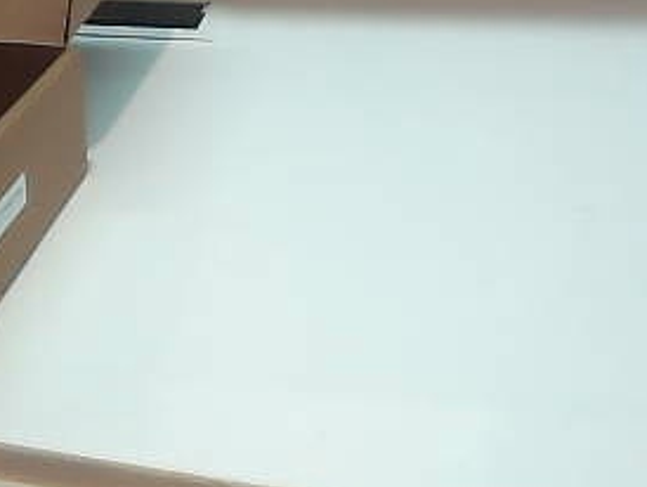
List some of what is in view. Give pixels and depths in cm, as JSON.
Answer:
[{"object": "table", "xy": [591, 306], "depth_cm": 40.5}]

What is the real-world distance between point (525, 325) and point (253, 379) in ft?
0.336

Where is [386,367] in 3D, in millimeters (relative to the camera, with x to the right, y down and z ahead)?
(21, 43, 370)

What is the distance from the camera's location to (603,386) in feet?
1.196

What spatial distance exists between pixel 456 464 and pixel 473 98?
0.926 feet

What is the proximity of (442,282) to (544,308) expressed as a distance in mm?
39

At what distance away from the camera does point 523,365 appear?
37.4 centimetres

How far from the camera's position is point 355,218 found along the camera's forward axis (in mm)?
458

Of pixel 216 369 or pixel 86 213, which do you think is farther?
pixel 86 213

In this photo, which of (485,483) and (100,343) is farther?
(100,343)

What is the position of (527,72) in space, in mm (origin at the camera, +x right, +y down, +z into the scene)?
(111, -93, 604)

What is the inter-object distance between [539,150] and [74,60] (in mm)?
220

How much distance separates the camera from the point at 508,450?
0.336m

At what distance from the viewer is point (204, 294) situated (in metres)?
0.406

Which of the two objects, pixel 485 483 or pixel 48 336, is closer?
pixel 485 483

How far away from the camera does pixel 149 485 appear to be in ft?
0.984

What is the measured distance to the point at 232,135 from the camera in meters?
0.528

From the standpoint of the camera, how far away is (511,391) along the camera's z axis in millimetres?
360
